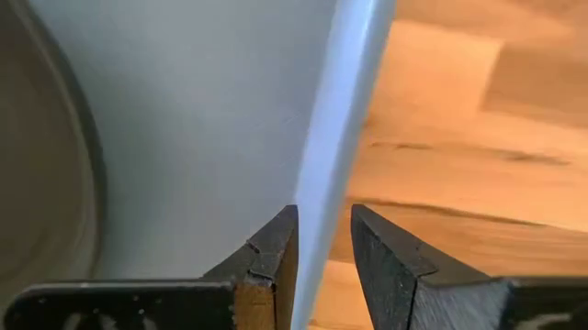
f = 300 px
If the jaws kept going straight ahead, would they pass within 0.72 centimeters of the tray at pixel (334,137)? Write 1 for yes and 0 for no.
0
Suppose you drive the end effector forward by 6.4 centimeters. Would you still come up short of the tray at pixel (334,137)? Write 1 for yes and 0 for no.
0
